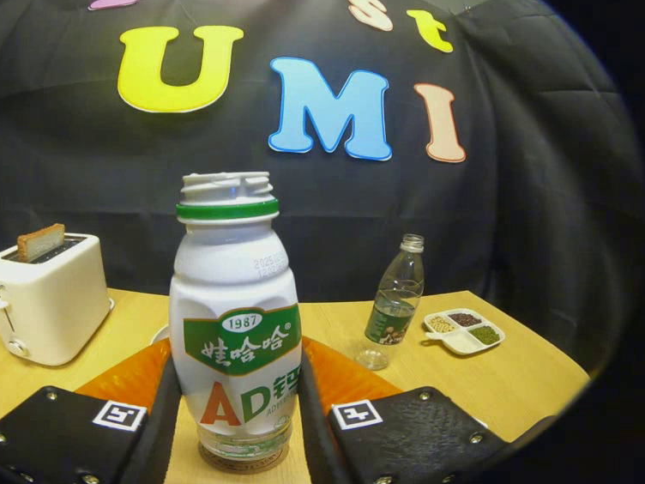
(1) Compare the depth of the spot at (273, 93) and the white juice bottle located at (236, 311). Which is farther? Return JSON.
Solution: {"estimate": "spot at (273, 93)"}
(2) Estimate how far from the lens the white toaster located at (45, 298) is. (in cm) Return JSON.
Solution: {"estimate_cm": 18.5}
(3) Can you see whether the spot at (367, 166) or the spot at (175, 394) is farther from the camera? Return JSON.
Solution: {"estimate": "spot at (367, 166)"}
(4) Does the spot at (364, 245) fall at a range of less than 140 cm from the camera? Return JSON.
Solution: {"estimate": true}
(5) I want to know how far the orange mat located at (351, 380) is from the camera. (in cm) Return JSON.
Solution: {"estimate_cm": 10.1}
